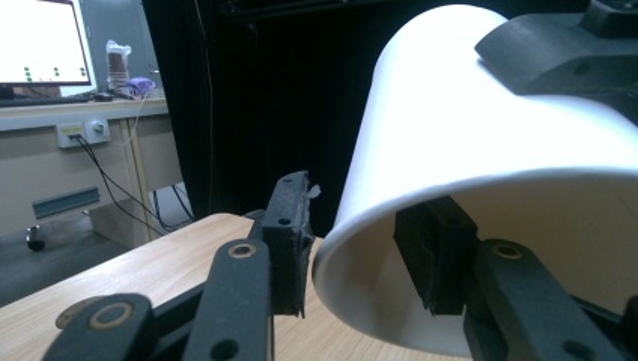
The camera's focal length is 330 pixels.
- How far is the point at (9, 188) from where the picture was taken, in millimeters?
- 1102 millimeters.
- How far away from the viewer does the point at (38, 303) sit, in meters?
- 0.343 meters.
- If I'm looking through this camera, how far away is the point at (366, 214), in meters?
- 0.066 meters.
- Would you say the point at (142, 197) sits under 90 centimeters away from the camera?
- No.
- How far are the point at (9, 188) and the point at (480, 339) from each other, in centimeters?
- 150.1 centimeters.
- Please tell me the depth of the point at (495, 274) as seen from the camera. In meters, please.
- 0.061 meters.
